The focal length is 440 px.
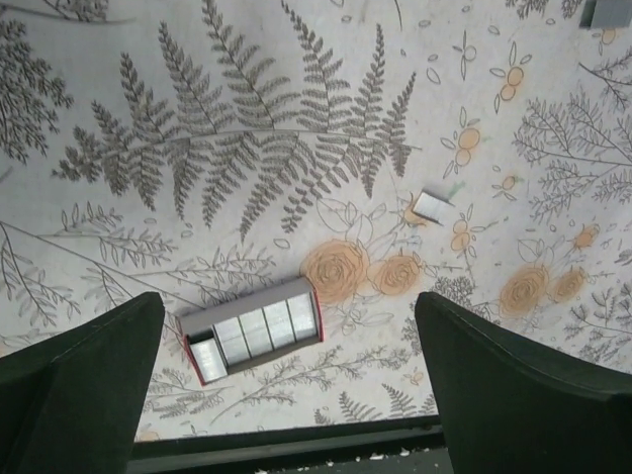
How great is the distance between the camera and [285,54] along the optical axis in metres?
0.18

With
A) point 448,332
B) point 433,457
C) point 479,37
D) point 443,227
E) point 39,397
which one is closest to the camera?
point 39,397

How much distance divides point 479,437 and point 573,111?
0.21 meters

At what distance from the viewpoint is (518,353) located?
0.296 feet

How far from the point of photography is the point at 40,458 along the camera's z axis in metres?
0.07

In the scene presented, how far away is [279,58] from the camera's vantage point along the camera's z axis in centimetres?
17.6

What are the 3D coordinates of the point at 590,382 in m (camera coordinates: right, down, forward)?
(0.044, 0.023, 0.070)

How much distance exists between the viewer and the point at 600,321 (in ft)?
1.15

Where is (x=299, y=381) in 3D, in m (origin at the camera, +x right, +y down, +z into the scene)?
(-0.010, 0.087, 0.260)

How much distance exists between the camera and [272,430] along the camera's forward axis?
27.0cm

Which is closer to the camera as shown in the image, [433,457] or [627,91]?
[627,91]

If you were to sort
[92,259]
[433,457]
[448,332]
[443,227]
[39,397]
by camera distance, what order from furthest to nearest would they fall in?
1. [433,457]
2. [443,227]
3. [92,259]
4. [448,332]
5. [39,397]

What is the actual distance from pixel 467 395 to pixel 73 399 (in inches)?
3.50

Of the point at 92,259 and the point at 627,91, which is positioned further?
the point at 627,91

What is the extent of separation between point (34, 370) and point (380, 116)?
0.562 feet

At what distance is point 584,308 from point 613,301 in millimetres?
30

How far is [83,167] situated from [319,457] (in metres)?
0.24

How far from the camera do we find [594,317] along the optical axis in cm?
34.5

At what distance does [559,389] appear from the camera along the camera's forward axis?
71 millimetres

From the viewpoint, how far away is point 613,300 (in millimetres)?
343

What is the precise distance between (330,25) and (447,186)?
0.345 feet

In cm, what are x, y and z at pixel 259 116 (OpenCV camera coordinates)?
(-2.4, -5.1, 18.3)

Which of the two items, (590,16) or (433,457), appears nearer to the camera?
(590,16)
